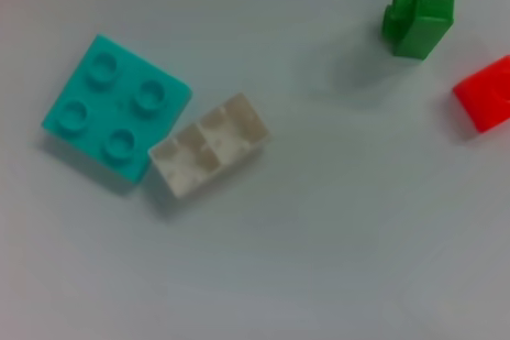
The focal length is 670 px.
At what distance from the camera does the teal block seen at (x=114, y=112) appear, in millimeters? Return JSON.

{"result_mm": 187}

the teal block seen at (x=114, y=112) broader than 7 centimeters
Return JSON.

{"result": false}

